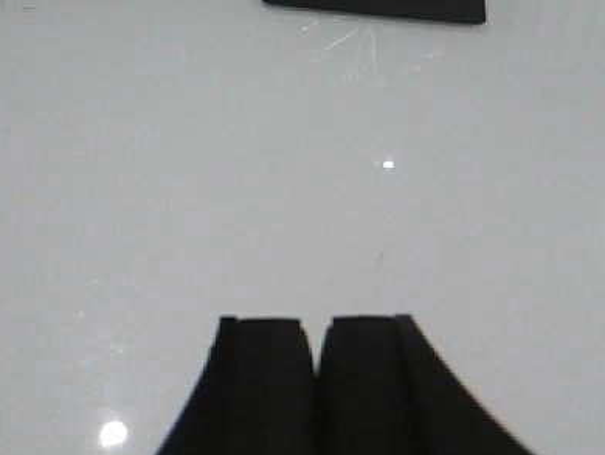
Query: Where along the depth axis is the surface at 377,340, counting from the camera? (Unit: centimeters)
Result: The camera is 10.9 centimeters from the surface at 377,340.
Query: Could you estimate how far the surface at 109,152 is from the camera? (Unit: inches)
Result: I'd say 15.7 inches.
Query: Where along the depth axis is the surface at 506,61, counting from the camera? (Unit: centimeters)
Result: It's about 49.7 centimeters away.
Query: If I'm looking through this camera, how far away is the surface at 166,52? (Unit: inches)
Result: I'd estimate 19.1 inches.
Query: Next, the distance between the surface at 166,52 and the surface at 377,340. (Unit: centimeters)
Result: Around 41.0 centimeters.
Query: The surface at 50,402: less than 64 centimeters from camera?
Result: Yep
